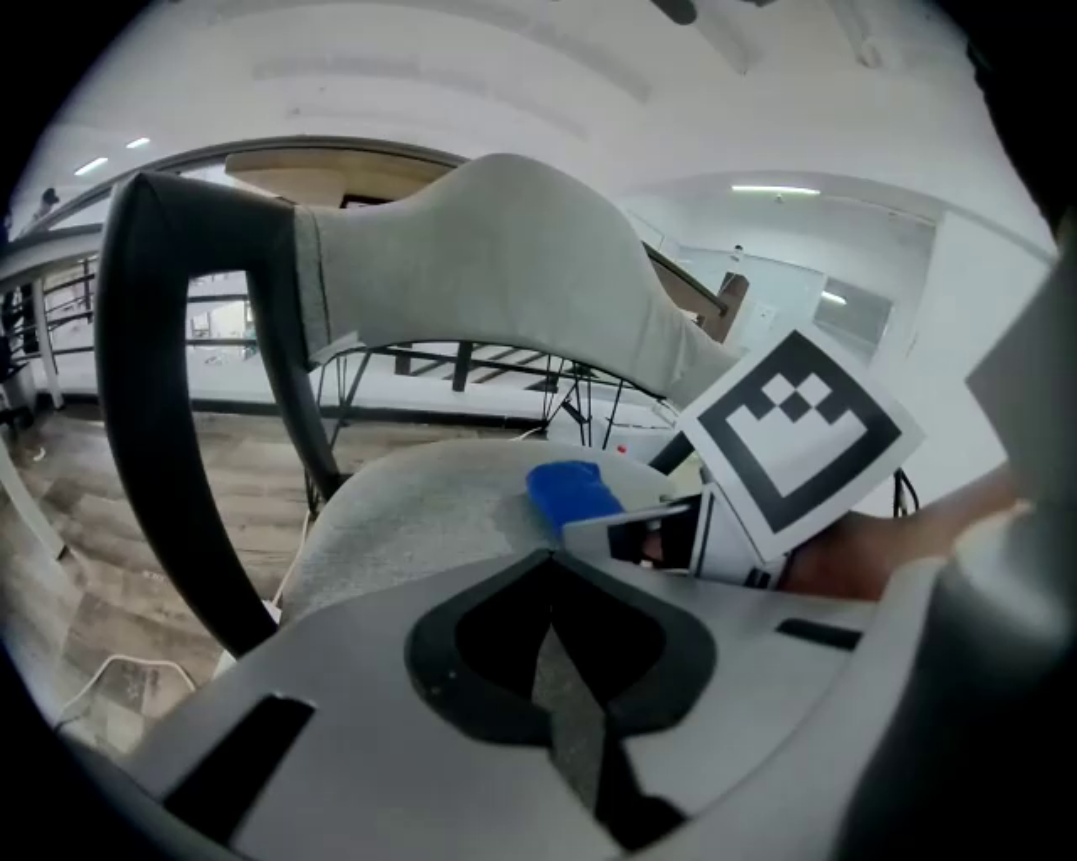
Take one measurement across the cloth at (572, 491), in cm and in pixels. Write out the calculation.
True size ≈ 5.9 cm
Endpoints: (537, 509), (602, 477)
Size in pixels = √((602 − 537)² + (509 − 477)²) = 72 px
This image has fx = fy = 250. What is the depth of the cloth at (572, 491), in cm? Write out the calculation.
Distance from the camera = focal length × true size / size in pixels = 250 × 5.9 / 72 = 20.5 cm
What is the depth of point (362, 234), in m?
0.14
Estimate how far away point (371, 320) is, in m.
0.19
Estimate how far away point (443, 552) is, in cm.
15.2
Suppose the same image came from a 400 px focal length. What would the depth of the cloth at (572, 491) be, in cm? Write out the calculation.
Distance from the camera = focal length × true size / size in pixels = 400 × 5.9 / 72 = 32.8 cm
